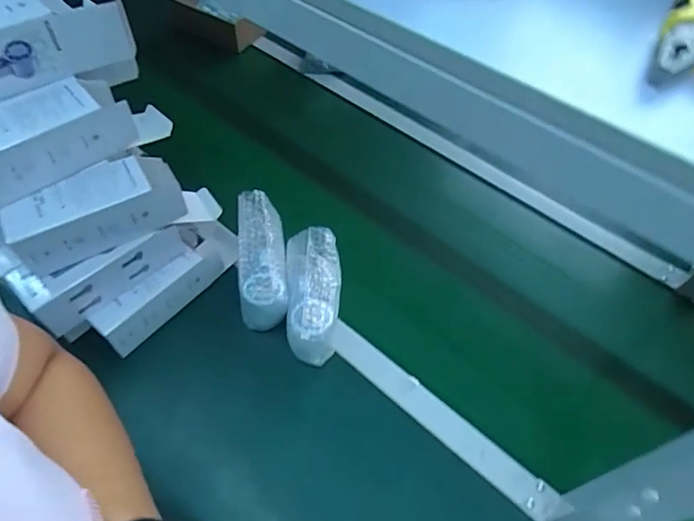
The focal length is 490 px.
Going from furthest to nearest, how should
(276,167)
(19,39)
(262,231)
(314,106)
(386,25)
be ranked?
(314,106)
(276,167)
(262,231)
(19,39)
(386,25)

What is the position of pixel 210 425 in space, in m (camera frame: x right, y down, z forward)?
(-0.223, 0.270, 0.805)

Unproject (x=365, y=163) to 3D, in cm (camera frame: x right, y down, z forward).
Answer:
(3.5, -18.2, 92.5)

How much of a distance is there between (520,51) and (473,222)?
0.402 m

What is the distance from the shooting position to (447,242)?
807 millimetres

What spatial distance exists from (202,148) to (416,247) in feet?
1.479

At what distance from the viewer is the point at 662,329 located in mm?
795

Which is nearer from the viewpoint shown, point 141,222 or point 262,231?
point 141,222

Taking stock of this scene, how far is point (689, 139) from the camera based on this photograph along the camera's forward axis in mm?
320

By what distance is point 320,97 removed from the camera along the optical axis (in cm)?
104.6

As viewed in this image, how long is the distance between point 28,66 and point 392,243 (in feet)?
1.822

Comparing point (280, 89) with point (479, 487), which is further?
point (280, 89)

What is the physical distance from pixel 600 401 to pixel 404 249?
0.370 m

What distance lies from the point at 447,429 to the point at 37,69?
2.171 ft

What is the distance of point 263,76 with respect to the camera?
1.097 metres

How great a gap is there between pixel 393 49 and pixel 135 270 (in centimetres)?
46.0

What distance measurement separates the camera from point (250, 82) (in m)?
1.100

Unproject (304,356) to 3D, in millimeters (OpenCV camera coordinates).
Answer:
(-58, 131, 667)

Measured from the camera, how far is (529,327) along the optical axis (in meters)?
0.753

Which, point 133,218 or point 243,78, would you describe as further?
point 243,78

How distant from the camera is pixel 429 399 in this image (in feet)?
2.233

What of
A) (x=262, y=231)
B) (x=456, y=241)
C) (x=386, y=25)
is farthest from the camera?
(x=456, y=241)

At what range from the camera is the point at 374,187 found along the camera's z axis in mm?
896
